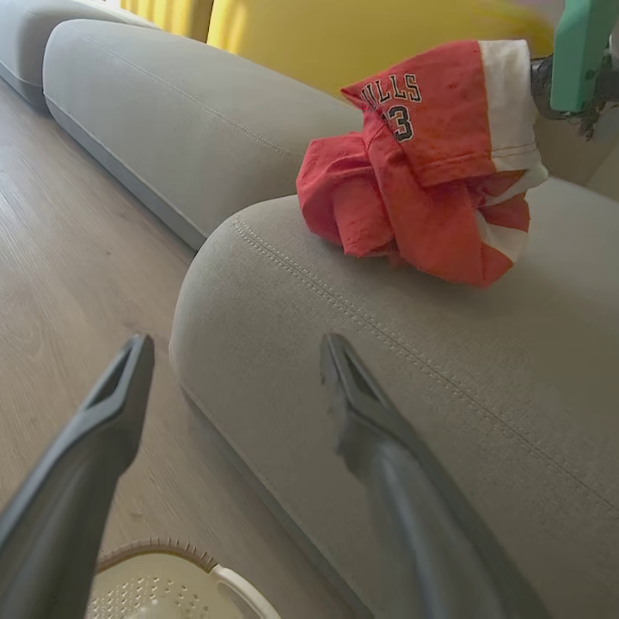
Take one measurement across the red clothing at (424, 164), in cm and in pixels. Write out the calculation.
Real size ≈ 17.7 cm
Endpoints: (400, 257), (456, 41)
Size in pixels = sqrt((456 - 400)^2 + (257 - 41)^2) = 223 px
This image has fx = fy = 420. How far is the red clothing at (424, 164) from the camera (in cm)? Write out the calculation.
Distance from the camera = focal length * real size / size in pixels = 420 * 17.7 / 223 = 33.3 cm
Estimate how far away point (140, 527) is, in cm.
49.9
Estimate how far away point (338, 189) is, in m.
0.372
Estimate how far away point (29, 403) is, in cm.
60.2
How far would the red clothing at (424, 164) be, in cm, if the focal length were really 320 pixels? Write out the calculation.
Distance from the camera = focal length * real size / size in pixels = 320 * 17.7 / 223 = 25.4 cm
